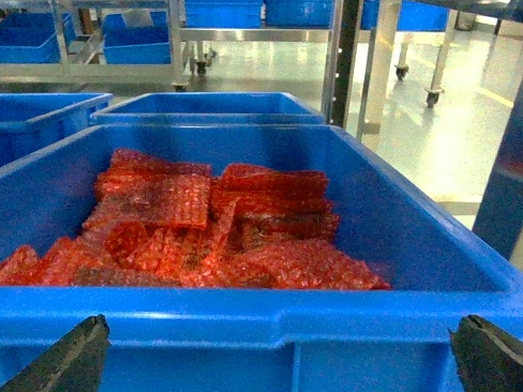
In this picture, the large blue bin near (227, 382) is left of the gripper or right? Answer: left
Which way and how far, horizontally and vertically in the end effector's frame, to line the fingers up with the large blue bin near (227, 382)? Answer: left 1.5 cm, down 8.8 cm
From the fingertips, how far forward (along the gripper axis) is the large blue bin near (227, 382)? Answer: 5.9 cm
